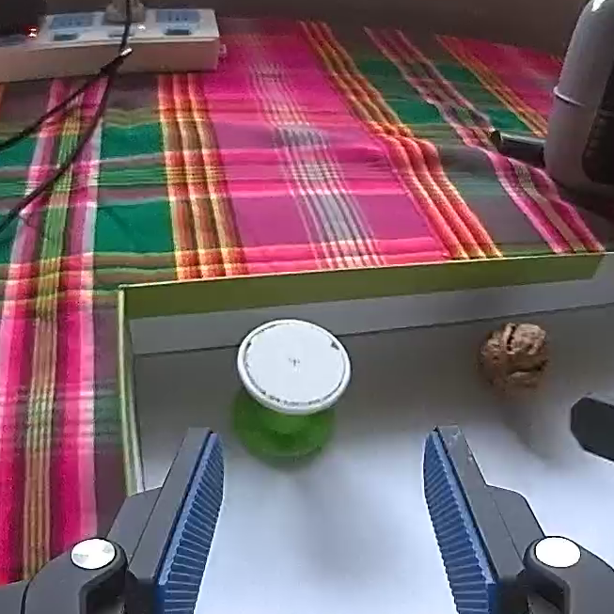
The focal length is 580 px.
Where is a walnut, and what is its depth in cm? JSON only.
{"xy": [512, 357], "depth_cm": 20.2}
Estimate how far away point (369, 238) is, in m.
0.276
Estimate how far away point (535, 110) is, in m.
0.444
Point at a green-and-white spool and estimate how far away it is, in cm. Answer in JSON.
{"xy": [293, 366], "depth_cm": 17.3}
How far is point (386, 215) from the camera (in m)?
0.293
